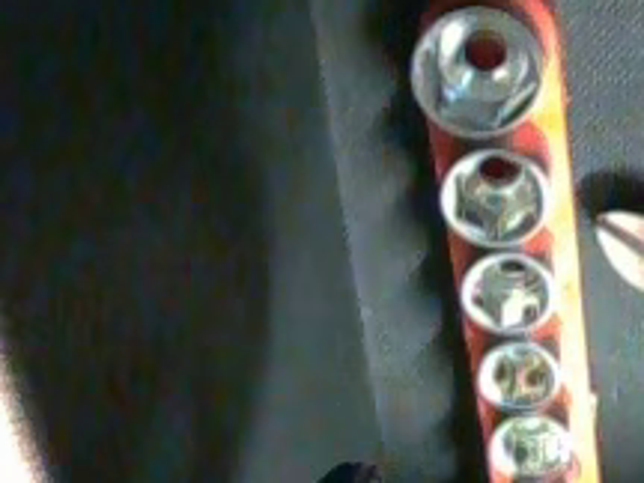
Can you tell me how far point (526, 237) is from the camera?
0.126m

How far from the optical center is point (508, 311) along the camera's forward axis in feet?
0.430

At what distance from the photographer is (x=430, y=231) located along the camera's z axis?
0.491 ft

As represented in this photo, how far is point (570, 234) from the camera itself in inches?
5.01

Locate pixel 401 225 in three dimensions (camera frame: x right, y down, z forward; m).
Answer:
(0.012, -0.003, 0.151)

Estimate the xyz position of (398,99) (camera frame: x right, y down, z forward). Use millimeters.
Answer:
(11, -20, 141)

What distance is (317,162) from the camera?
0.470ft

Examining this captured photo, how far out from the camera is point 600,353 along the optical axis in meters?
0.152

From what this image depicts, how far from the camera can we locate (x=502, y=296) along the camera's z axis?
131mm

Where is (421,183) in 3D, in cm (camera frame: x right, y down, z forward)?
(1.5, -0.9, 14.6)

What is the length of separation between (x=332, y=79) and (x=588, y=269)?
0.048 meters

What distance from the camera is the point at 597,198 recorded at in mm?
139

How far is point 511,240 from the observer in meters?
0.126
